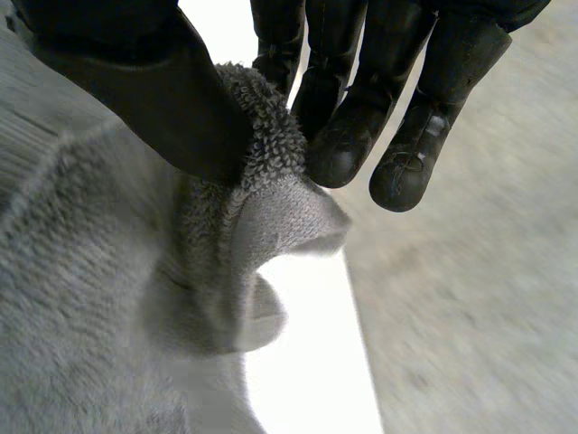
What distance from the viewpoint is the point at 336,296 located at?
0.544m

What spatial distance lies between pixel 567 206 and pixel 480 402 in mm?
303

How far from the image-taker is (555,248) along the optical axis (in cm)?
49.3

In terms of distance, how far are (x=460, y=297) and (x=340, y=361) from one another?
21.0 centimetres

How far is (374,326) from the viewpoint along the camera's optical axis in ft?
1.925

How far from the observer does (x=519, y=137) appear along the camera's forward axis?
543 millimetres

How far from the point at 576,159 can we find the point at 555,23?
0.746ft

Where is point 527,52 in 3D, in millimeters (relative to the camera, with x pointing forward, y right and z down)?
(563, 387, -257)

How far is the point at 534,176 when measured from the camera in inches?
20.60

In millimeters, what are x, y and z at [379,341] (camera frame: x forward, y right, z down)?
(578, 153, 207)

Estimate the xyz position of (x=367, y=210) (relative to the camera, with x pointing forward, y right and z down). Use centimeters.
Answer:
(63.5, 14.5, -0.7)

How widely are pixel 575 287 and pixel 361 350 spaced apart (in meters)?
0.309

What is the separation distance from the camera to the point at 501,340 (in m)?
0.500

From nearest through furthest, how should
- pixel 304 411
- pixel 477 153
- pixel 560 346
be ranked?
pixel 304 411 < pixel 560 346 < pixel 477 153

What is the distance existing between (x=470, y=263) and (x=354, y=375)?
0.243 m

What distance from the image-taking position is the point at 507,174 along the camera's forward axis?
0.541 metres

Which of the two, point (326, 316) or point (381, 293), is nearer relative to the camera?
point (326, 316)

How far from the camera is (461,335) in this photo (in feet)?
1.725

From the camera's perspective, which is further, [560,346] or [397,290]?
[397,290]

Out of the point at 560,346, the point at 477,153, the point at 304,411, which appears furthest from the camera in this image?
the point at 477,153

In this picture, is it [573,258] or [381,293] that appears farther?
[381,293]

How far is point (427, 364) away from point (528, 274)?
197 mm

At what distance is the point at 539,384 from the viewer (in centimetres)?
47.1
